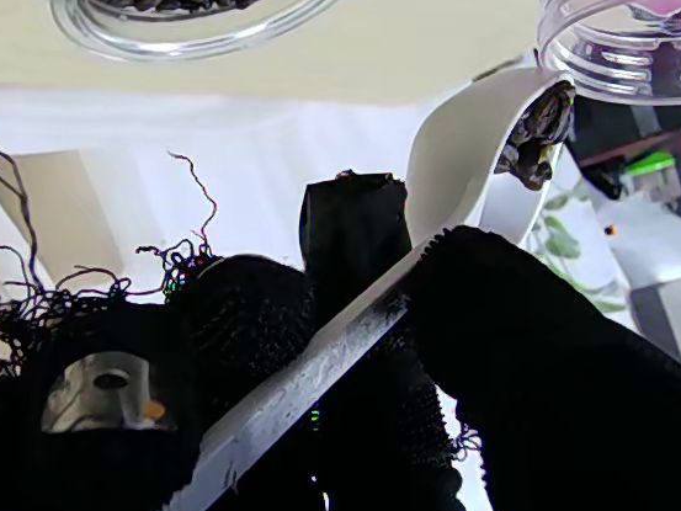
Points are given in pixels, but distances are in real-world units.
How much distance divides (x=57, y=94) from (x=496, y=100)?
0.488 meters

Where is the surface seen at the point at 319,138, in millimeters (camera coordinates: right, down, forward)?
(-27, -137, 789)

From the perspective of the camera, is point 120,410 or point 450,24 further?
point 450,24

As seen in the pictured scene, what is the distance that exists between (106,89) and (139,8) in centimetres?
40.1

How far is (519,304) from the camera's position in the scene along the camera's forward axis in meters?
0.089

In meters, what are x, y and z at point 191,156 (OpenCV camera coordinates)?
(-0.143, -0.094, 0.629)

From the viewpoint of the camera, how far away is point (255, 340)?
92mm

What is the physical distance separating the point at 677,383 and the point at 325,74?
68.3 cm

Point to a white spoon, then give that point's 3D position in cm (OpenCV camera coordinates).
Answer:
[473,158], at (2.5, -1.9, 13.4)

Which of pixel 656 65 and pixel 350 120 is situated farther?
pixel 350 120

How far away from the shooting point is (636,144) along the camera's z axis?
266.3 cm

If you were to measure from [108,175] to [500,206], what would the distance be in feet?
1.553

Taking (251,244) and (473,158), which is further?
(251,244)

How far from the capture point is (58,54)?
0.487 m

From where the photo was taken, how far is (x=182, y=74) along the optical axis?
23.50 inches

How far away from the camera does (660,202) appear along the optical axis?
2.977 m

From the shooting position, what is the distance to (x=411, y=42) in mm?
702

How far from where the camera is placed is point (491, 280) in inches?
3.74
